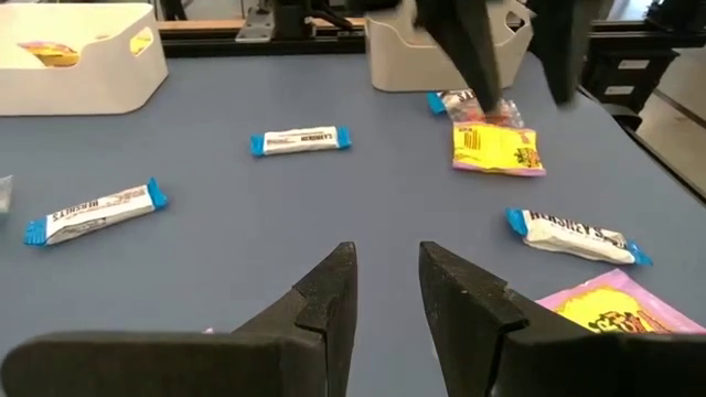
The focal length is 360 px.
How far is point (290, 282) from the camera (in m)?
0.23
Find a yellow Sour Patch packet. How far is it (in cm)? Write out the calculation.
Pixel: (493, 148)
Opposite edges: (454, 144), (537, 153)
Size in the image = sqrt((537 - 454)**2 + (153 - 144)**2) = 83 px
Real size ~ 7.3 cm
Distance = focal length * real size / size in the image = 360 * 7.3 / 83 = 31.7 cm
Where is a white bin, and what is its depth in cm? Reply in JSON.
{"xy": [106, 86], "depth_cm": 37.2}
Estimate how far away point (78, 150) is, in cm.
34.7
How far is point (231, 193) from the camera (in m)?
0.30
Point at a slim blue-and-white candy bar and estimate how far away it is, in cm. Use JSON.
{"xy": [79, 220], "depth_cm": 25.9}
